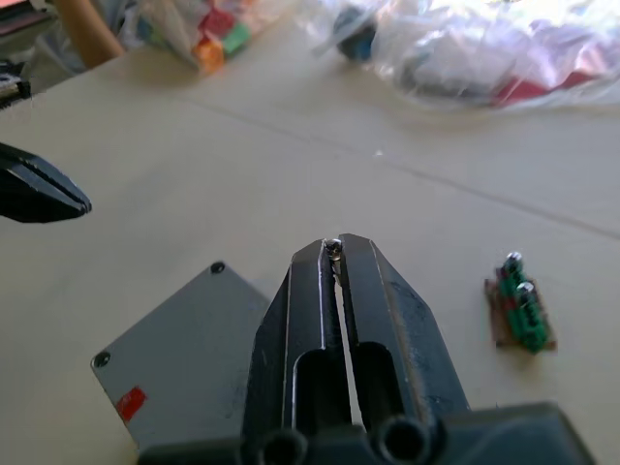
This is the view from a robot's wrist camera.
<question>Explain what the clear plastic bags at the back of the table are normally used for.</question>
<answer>They are normally used for holding and storing items together.</answer>
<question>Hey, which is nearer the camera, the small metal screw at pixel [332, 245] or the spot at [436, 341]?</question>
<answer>the spot at [436, 341]</answer>
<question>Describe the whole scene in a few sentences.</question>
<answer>A black two-fingered gripper reaches over a pale tabletop, with a small shiny metal piece at its tips. A flat grey plate with a red mark lies to the left, and a small green part on a brown base sits to the right. Clear plastic bags with colourful contents are blurred in the background, and another dark pointed tip comes in from the left edge.</answer>
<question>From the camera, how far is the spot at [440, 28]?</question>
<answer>335 mm</answer>
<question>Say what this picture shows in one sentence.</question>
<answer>It shows a close view of a black gripper above a light-coloured table with a few small parts and some plastic bags on it.</answer>
